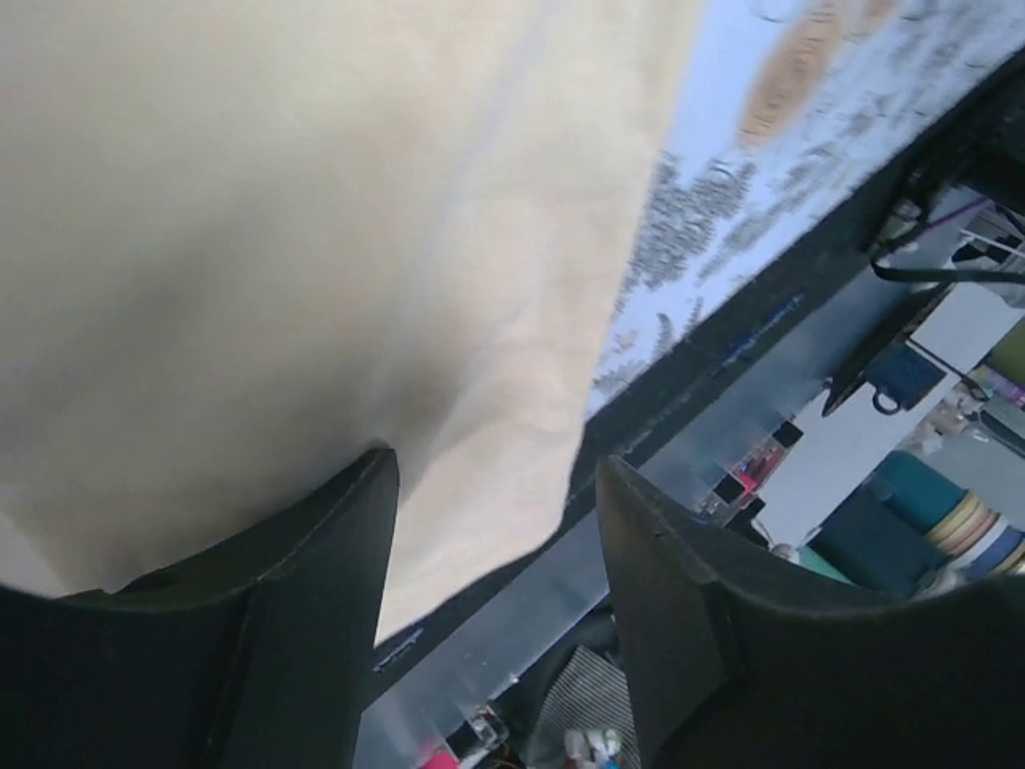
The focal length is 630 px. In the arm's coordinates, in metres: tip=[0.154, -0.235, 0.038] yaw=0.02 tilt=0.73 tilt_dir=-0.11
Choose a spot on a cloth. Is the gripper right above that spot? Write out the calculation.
Cloth: pixel (311, 231)
Where the gripper would land: (443, 414)
Error right in the picture: about -0.019 m
Error up in the picture: about 0.071 m
Picture right, in the arm's axes = (cos(yaw), sin(yaw)) = (cos(0.02), sin(0.02)) = (1.000, 0.020)
Picture up, in the arm's axes = (-sin(yaw), cos(yaw)) = (-0.020, 1.000)
Move = error right * picture right + error up * picture up = -0.019 * (1.000, 0.020) + 0.071 * (-0.020, 1.000) = (-0.020, 0.071) m
Goal = tip + move = (0.154, -0.235) + (-0.020, 0.071) = (0.134, -0.164) m
Distance to move = sqrt((-0.020)^2 + 0.071^2) = 0.074 m
Lined up (within 0.02 m)? 0.074 >= 0.02, so no
